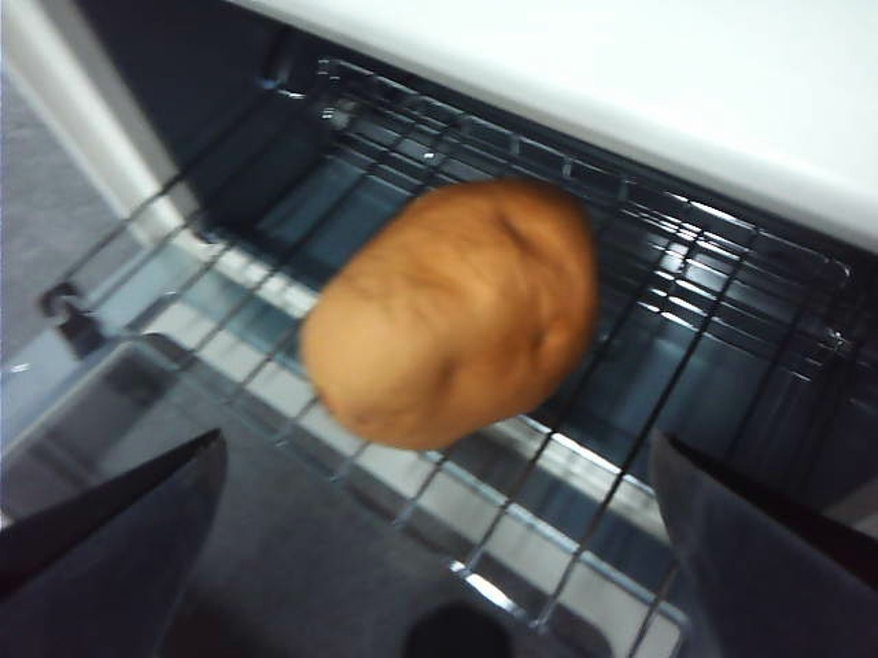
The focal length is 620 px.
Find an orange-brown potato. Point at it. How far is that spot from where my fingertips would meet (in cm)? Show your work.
Where the fingertips would meet: at (449, 446), depth ≈ 13.4 cm
Orange-brown potato: at (456, 321), depth ≈ 14.3 cm
Ahead = object depth − fingertip depth = 14.3 − 13.4 = 0.9 cm
Right of the fingertips ≈ 0.2 cm
Down from the fingertips ≈ -2.7 cm
Straight-line distance = √(ahead² + right² + down²) = √(0.9² + 0.2² + (-2.7)²) = 2.9 cm
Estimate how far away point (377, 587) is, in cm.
24.3
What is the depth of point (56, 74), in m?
0.205
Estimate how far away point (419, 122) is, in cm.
30.6
